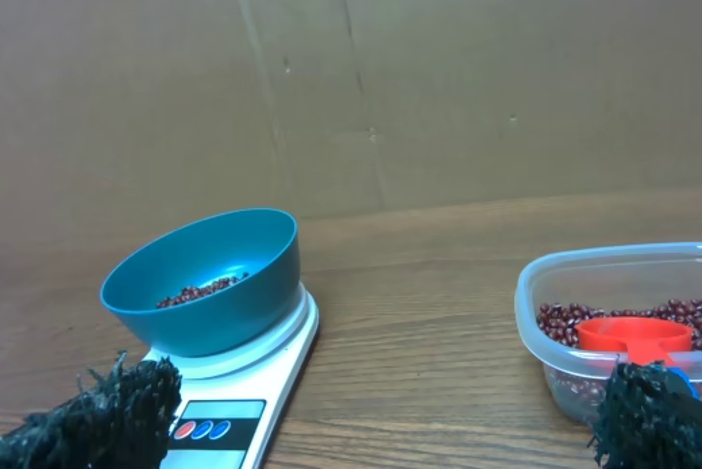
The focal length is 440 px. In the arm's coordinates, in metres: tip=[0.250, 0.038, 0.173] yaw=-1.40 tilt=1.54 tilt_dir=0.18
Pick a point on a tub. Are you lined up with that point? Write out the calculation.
Tub: pixel (582, 283)
Going straight down, the gripper lands: below the image
Gap right in the image ≈ 0.121 m
Gap up in the image ≈ 0.212 m
Image right, in the arm's axes = (cos(yaw), sin(yaw)) = (cos(-1.40), sin(-1.40)) = (0.170, -0.985)
Image up, in the arm's axes = (-sin(yaw), cos(yaw)) = (0.985, 0.170)
Move = gap right * image right + gap up * image up = 0.121 * (0.170, -0.985) + 0.212 * (0.985, 0.170) = (0.229, -0.083) m
Target = tip + move = (0.250, 0.038) + (0.229, -0.083) = (0.479, -0.045) m
Distance to move = sqrt(0.229^2 + (-0.083)^2) = 0.244 m
Lined up (within 0.02 m)? 0.244 >= 0.02, so no
